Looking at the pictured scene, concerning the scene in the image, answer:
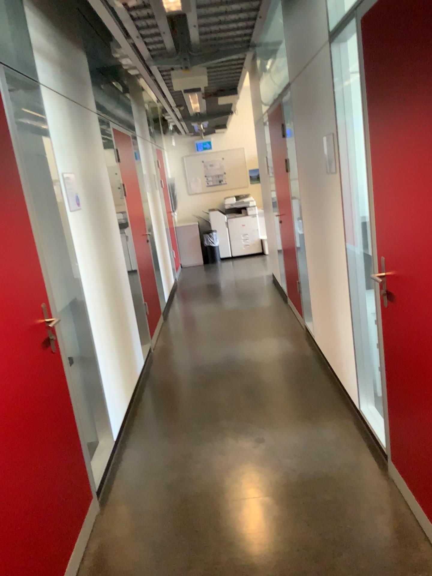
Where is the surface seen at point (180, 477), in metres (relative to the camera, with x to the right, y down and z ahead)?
(-0.19, 1.07, 2.61)

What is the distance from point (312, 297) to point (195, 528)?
2085mm

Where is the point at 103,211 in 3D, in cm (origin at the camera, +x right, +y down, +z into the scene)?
(-79, -50, 340)

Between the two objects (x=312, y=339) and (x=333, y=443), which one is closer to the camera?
(x=333, y=443)

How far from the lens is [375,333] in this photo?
84.5 inches

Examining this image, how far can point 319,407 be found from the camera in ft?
10.2

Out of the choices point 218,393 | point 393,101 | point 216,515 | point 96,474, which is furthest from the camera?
point 218,393

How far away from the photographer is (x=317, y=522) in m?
2.15

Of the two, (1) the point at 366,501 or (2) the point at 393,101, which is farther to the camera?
(1) the point at 366,501

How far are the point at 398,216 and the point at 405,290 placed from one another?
1.02 ft

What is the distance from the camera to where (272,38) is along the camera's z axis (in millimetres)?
3131

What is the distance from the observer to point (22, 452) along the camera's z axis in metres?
1.71

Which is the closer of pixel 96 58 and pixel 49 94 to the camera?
pixel 49 94

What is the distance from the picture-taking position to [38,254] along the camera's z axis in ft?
7.05

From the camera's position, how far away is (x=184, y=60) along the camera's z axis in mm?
3010

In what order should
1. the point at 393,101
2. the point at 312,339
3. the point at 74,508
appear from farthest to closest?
the point at 312,339
the point at 74,508
the point at 393,101

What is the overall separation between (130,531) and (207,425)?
37.9 inches

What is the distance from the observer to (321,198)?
3064 mm

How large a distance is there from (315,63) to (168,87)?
1581 mm

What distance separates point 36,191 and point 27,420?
1169mm

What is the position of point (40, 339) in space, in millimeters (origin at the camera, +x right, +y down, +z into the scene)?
(-732, 244, 1999)

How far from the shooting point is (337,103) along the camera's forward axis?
2424 millimetres

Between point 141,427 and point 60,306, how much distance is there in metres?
1.14
